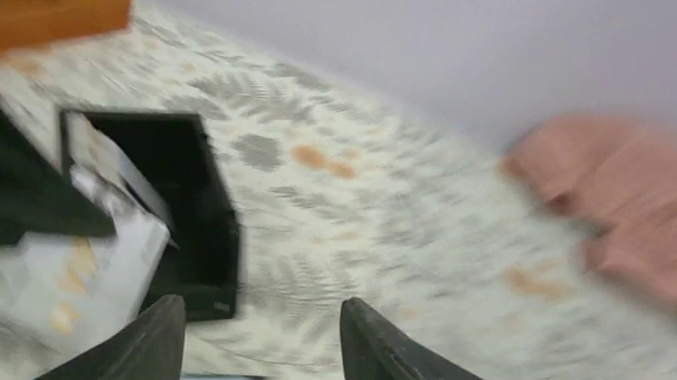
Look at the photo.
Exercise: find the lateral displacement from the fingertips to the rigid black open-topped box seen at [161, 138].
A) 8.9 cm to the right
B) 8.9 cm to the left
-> B
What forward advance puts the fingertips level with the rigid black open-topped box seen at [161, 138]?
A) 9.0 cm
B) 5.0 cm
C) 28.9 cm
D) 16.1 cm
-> C
